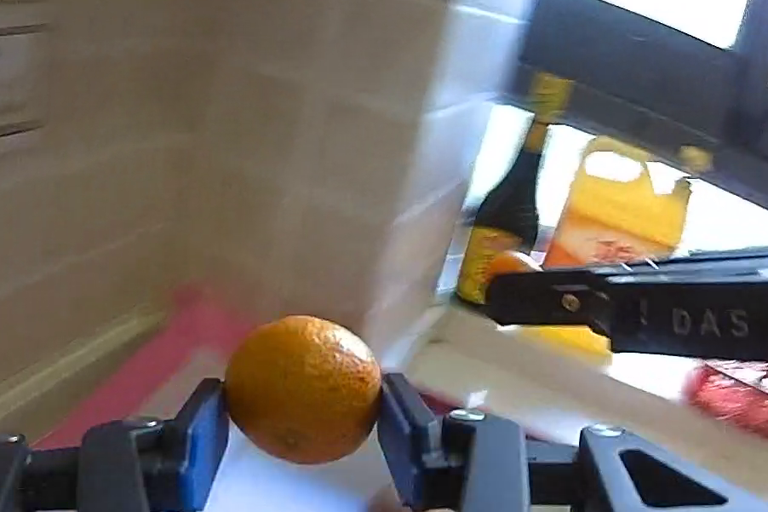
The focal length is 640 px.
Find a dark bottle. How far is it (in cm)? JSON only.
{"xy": [505, 221], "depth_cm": 64.4}
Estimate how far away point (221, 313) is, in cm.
52.1
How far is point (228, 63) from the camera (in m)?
0.45
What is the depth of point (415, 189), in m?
0.44
